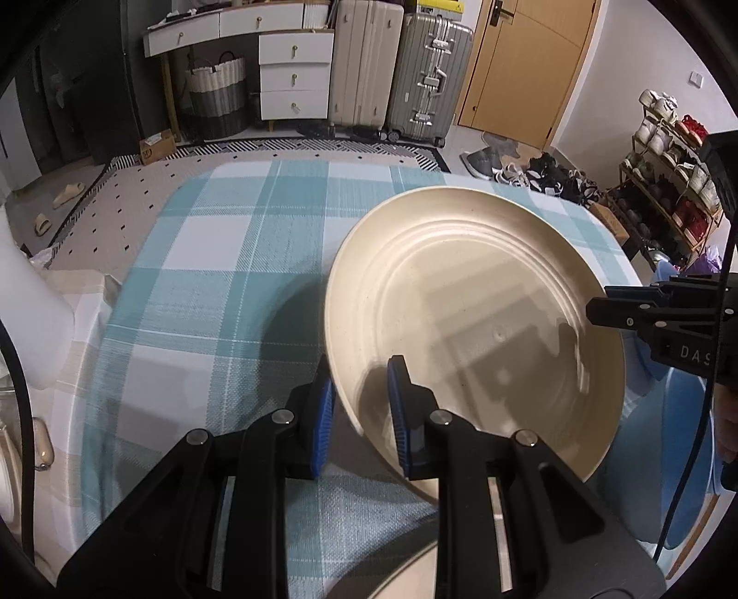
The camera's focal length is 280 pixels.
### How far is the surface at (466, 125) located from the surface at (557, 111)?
I'd say 103.5 centimetres.

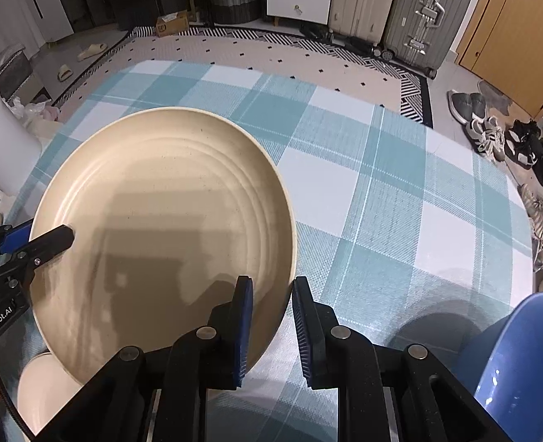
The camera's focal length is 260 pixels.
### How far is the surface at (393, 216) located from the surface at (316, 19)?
I'd say 150.3 centimetres.

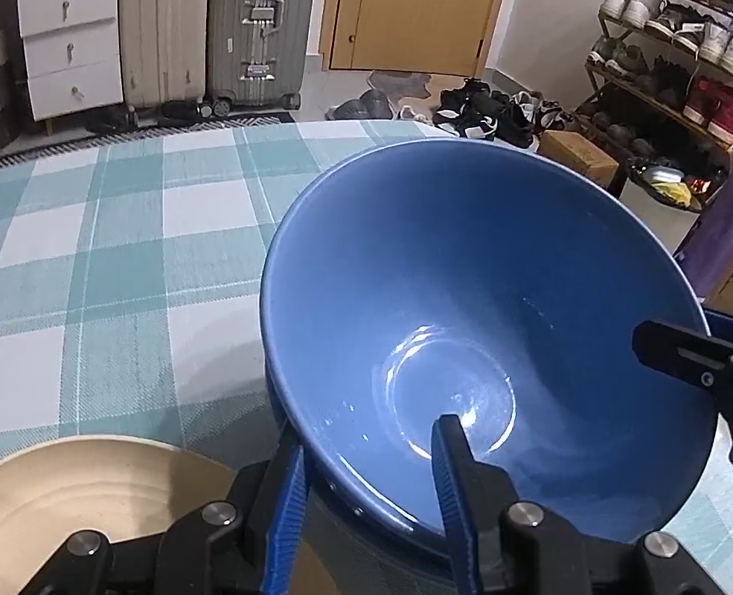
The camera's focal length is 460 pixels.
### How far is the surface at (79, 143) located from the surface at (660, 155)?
I'd say 242.9 centimetres.

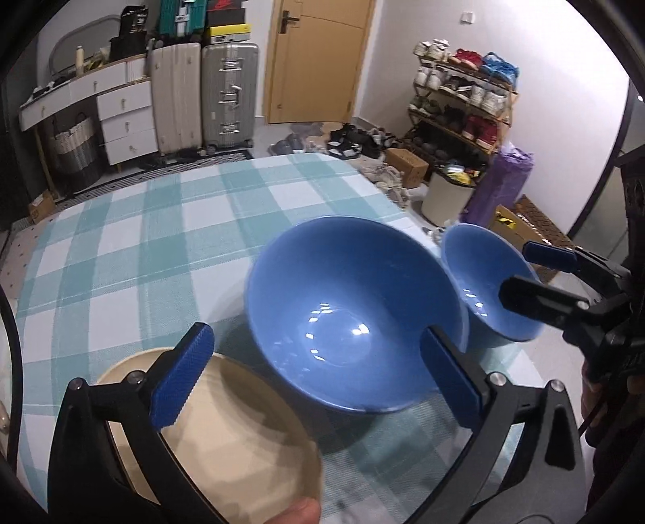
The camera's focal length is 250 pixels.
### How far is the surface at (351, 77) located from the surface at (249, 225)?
I'd say 284.9 centimetres.

